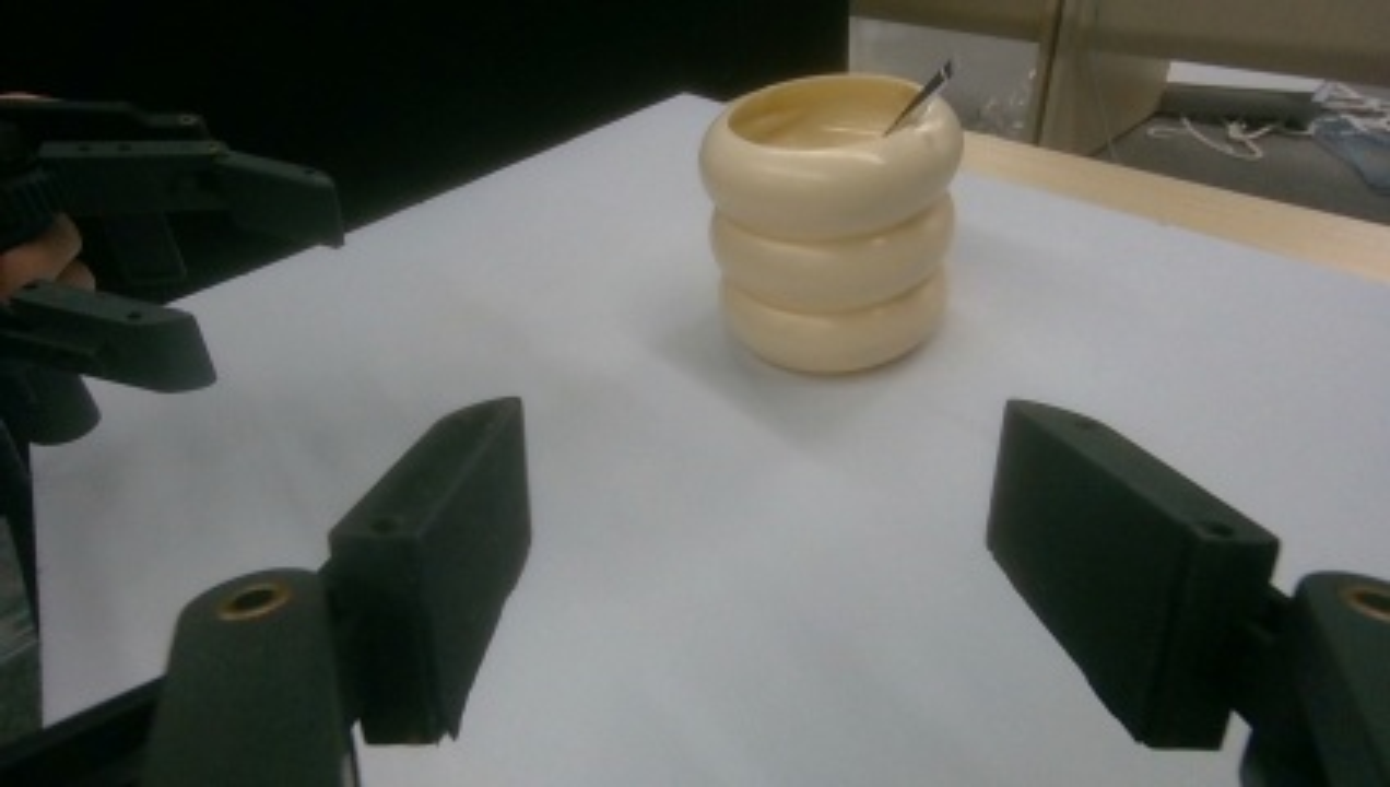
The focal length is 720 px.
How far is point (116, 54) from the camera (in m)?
0.743
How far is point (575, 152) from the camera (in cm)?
54.9
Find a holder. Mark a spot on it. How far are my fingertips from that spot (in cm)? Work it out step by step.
Where the fingertips would meet: at (750, 434), depth ≈ 11.2 cm
Holder: at (834, 224), depth ≈ 26.0 cm
Ahead = object depth − fingertip depth = 26.0 − 11.2 = 14.8 cm
Right of the fingertips ≈ 4.2 cm
Down from the fingertips ≈ -6.8 cm
Straight-line distance = √(ahead² + right² + down²) = √(14.8² + 4.2² + (-6.8)²) = 16.8 cm
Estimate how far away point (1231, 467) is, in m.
0.248
